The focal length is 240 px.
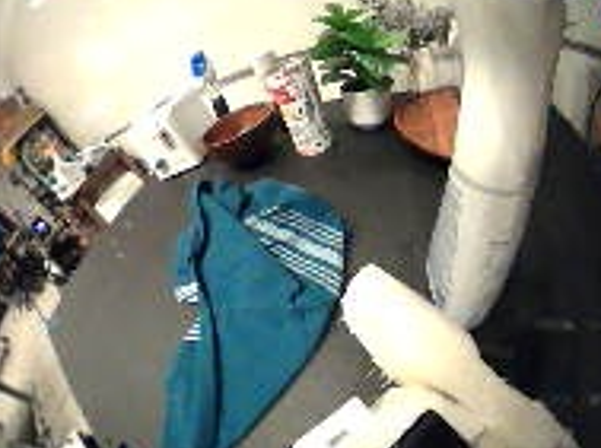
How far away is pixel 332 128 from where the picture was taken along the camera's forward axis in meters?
0.52

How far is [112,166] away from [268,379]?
57.31 inches

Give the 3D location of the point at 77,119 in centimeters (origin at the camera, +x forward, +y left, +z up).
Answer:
(114.1, 149.3, 73.4)

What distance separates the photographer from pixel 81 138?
4.192 ft

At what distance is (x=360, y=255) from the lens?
11.37 inches

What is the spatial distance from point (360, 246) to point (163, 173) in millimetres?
601

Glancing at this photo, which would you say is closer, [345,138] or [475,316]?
[475,316]

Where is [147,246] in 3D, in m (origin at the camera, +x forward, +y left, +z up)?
(0.456, 0.326, -0.048)

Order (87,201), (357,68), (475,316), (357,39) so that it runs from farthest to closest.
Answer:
(87,201), (357,68), (357,39), (475,316)

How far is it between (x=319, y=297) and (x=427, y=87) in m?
0.48

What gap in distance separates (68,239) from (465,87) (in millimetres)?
3958

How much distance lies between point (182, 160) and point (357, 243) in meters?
0.53

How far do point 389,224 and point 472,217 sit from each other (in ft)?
0.60

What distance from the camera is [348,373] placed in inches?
8.03

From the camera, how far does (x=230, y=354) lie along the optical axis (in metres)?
0.24

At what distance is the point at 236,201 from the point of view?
330mm

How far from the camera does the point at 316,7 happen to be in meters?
0.53

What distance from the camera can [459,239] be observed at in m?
0.14

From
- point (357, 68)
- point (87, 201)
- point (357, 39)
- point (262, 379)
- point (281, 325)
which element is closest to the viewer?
point (262, 379)

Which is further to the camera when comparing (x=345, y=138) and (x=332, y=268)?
(x=345, y=138)

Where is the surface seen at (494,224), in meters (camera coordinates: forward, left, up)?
(0.113, -0.108, 0.000)

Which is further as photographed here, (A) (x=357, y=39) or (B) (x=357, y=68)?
(B) (x=357, y=68)

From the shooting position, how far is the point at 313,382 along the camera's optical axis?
0.678ft
